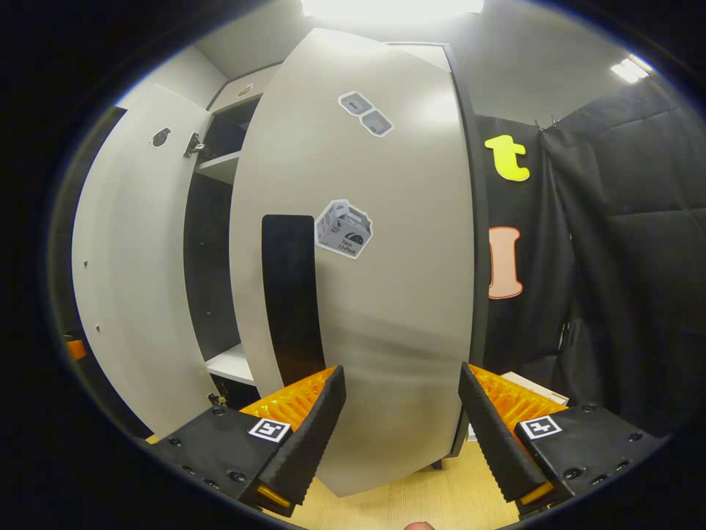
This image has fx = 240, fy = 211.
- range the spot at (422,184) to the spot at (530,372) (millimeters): 1122
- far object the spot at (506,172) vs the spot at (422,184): spot at (506,172)
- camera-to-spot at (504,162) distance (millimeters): 847
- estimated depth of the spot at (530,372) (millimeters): 760
